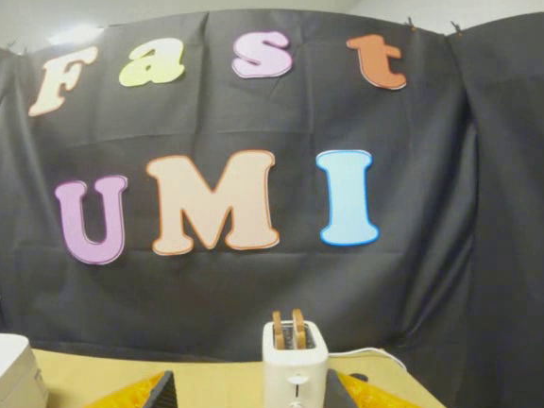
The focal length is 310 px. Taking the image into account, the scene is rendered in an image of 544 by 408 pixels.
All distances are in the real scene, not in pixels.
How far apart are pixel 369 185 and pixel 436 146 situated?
248mm

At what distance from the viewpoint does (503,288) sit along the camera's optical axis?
24.59 inches

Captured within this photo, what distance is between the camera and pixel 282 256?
70.7cm

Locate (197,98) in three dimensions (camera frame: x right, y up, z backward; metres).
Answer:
(-0.186, 0.320, -0.741)

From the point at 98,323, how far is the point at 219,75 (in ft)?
2.696

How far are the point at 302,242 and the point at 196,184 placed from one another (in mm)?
298

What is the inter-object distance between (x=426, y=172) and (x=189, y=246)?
2.107 feet

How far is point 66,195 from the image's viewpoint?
2.224 feet

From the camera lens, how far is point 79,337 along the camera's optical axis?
0.635m

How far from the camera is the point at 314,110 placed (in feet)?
2.472

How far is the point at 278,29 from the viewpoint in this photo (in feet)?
2.558

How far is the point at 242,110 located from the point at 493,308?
2.971 ft

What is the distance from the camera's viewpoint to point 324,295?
68.9 centimetres

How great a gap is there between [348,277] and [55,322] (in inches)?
32.03

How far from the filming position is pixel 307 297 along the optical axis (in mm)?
692

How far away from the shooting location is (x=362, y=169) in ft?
2.417

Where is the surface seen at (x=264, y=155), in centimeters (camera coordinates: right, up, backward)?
(-1.6, 13.5, -73.4)

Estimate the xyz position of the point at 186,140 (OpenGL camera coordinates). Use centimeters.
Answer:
(-20.9, 18.7, -72.8)
